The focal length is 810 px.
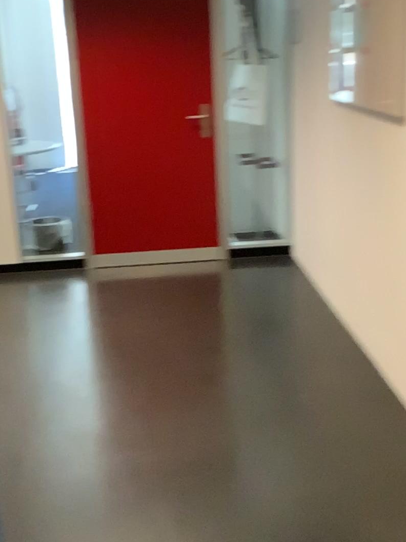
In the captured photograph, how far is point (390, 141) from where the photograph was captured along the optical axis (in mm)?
3481

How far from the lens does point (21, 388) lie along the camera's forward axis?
12.6 ft

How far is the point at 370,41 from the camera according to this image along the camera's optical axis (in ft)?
10.7

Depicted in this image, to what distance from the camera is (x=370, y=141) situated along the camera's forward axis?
3.67 meters

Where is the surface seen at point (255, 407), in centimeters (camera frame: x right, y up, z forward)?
(23, -60, 357)

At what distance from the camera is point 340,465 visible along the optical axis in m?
3.07

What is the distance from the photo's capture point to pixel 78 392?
3.79m

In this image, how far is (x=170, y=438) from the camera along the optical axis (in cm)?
332

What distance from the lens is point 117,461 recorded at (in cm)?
315

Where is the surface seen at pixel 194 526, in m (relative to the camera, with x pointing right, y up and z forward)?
(-0.03, -0.85, 2.71)

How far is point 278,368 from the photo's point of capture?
13.0 ft

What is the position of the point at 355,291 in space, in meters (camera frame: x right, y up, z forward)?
(0.73, -0.10, 3.96)
